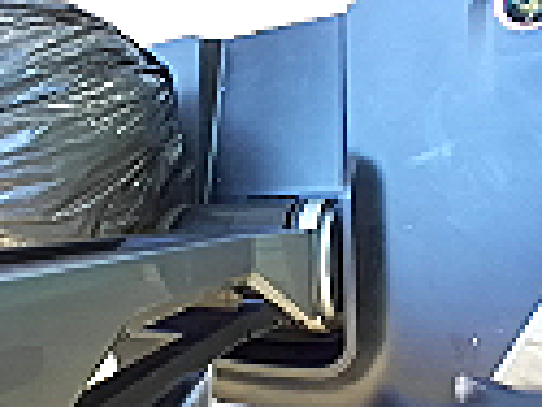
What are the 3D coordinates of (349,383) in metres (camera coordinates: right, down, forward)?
(0.076, 0.175, 0.377)

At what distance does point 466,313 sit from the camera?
1.169ft

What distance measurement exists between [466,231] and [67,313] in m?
0.341

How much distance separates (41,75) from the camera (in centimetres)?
30.7

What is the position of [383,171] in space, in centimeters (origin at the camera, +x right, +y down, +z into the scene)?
(11.5, -3.3, 39.8)

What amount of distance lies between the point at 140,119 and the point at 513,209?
1.146 ft

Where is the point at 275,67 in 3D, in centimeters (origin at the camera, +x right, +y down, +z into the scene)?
(0.6, -17.6, 50.4)

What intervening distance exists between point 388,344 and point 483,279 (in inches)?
4.22

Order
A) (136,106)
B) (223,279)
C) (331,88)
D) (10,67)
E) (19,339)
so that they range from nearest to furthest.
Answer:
(19,339) < (223,279) < (10,67) < (136,106) < (331,88)

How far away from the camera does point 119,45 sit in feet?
1.132

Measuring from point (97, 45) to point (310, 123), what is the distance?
239 mm

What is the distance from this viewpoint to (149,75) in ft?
1.206

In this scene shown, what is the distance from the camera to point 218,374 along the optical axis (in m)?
0.417

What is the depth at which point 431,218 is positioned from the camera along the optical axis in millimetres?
377

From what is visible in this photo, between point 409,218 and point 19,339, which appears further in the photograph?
point 409,218

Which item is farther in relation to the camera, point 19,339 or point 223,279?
point 223,279

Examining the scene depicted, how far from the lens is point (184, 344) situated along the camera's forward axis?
0.779 feet

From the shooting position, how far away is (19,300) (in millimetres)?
131

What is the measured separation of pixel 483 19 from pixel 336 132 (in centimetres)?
18.1

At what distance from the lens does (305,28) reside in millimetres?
487

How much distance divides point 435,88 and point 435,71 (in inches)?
0.73

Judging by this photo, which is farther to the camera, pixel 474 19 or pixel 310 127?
pixel 310 127

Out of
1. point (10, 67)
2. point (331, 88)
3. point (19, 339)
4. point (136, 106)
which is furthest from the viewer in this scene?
point (331, 88)
